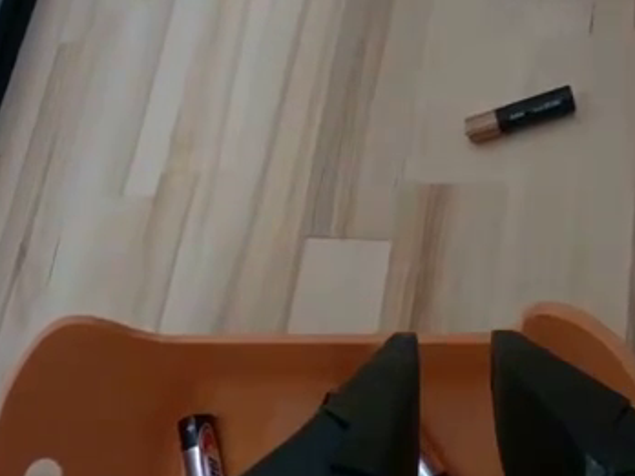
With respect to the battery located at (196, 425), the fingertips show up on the right side of the frame.
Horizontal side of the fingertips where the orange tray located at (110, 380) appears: left
